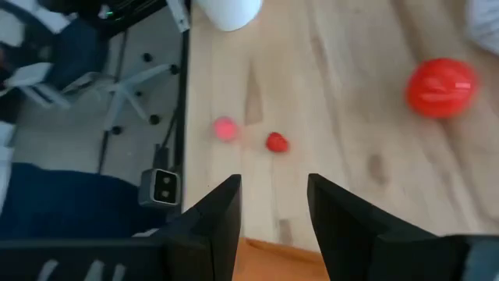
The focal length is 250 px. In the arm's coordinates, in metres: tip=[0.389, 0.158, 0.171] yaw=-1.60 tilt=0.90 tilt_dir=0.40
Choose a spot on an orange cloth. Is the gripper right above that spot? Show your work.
Orange cloth: at (267, 261)
Going straight down, the gripper lands at: (347, 226)
Error right in the image ≈ -0.083 m
Error up in the image ≈ -0.032 m
Image right, in the arm's axes = (cos(yaw), sin(yaw)) = (cos(-1.60), sin(-1.60)) = (-0.029, -1.000)
Image up, in the arm's axes = (-sin(yaw), cos(yaw)) = (1.000, -0.029)
Move = error right × image right + error up × image up = -0.083 × (-0.029, -1.000) + (-0.032) × (1.000, -0.029) = (-0.030, 0.084) m
Goal = tip + move = (0.389, 0.158) + (-0.030, 0.084) = (0.359, 0.242) m
Distance to move = √((-0.030)² + 0.084²) = 0.089 m
Lined up (within 0.02 m)? 0.089 ≥ 0.02, so no
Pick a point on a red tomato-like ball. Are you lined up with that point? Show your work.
Red tomato-like ball: at (442, 87)
Going straight down, the gripper lands at: (347, 226)
Error right in the image ≈ 0.102 m
Error up in the image ≈ 0.107 m
Image right, in the arm's axes = (cos(yaw), sin(yaw)) = (cos(-1.60), sin(-1.60)) = (-0.029, -1.000)
Image up, in the arm's axes = (-sin(yaw), cos(yaw)) = (1.000, -0.029)
Move = error right × image right + error up × image up = 0.102 × (-0.029, -1.000) + 0.107 × (1.000, -0.029) = (0.104, -0.105) m
Goal = tip + move = (0.389, 0.158) + (0.104, -0.105) = (0.493, 0.053) m
Distance to move = √(0.104² + (-0.105)²) = 0.148 m
Lined up (within 0.02 m)? 0.148 ≥ 0.02, so no
